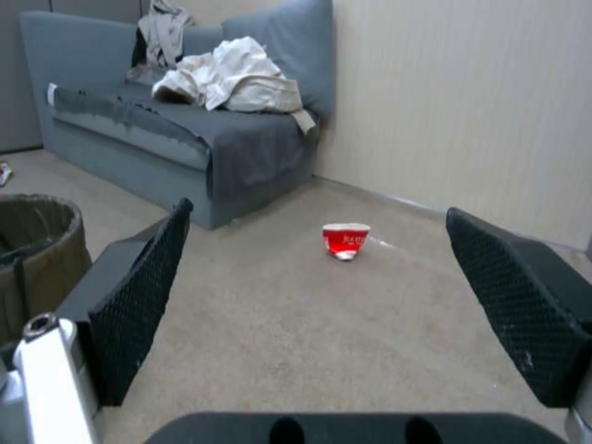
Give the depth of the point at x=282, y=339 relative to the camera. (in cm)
69.6 centimetres
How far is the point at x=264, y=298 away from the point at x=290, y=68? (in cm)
92.6 centimetres
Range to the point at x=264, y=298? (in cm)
81.2 centimetres
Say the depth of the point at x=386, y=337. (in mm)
716 millimetres
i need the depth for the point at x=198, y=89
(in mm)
1263 millimetres
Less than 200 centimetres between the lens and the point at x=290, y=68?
yes
